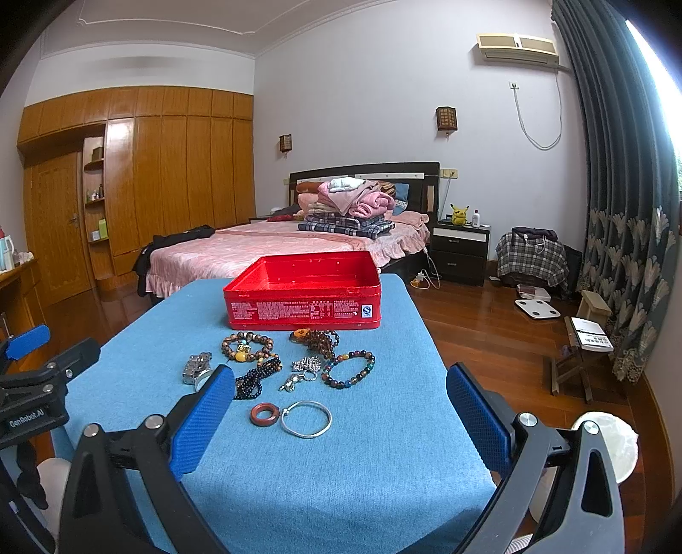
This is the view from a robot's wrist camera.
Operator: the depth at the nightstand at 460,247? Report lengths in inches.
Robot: About 76.2 in
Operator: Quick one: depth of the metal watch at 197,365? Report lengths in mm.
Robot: About 281 mm
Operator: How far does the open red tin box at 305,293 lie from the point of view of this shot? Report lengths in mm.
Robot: About 371 mm
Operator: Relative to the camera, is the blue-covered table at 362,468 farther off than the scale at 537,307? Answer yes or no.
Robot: No
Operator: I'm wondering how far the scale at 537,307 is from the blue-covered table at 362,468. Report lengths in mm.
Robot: About 1900 mm
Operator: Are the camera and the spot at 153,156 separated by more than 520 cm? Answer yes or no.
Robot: No
